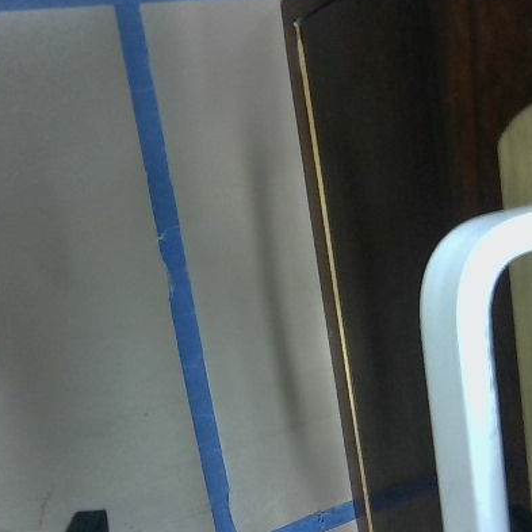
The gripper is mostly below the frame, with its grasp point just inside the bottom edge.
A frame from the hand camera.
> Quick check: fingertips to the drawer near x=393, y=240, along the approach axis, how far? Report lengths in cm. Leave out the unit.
6.9
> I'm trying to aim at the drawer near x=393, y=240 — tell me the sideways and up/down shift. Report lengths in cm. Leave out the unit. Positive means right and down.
3.8, -7.0
